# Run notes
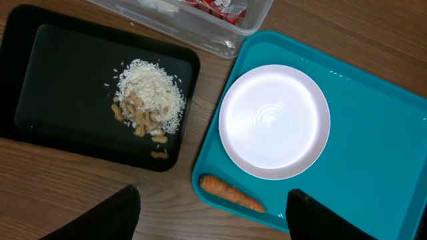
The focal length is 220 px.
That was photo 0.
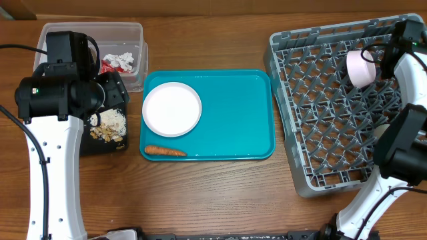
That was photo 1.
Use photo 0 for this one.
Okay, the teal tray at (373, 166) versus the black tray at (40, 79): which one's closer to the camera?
The black tray
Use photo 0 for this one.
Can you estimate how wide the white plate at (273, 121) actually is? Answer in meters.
0.185 metres
